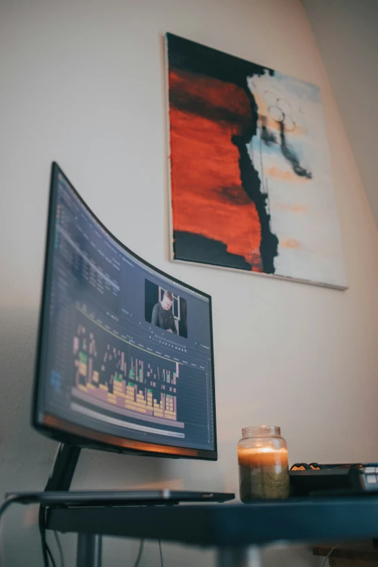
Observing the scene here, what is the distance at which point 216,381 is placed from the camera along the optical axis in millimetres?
1512

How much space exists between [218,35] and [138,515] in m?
1.91

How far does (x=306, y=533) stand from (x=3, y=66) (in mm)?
1426

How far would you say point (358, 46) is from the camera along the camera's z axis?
84.7 inches

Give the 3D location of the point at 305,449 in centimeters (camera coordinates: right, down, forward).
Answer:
(37, 52, 160)

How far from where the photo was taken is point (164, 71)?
183cm

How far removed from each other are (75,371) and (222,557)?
348 millimetres

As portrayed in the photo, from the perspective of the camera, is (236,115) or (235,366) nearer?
(235,366)

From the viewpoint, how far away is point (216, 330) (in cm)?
159

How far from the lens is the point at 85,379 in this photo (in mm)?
815

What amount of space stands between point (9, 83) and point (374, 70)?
1468 millimetres

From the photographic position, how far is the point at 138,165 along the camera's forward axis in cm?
164

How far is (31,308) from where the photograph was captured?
1.26 meters

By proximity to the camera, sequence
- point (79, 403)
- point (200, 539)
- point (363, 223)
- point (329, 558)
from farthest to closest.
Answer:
point (363, 223) → point (329, 558) → point (79, 403) → point (200, 539)

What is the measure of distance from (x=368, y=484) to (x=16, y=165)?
1135mm

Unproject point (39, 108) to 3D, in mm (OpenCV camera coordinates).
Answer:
(-436, -508, 1489)

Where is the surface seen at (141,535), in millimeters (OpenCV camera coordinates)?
(-58, 306, 621)

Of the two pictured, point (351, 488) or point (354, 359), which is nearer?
point (351, 488)

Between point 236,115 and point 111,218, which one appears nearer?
point 111,218

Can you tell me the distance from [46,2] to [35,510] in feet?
4.87

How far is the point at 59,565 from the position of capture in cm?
111

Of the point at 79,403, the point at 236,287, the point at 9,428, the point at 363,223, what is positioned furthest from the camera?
the point at 363,223

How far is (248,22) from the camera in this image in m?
2.16
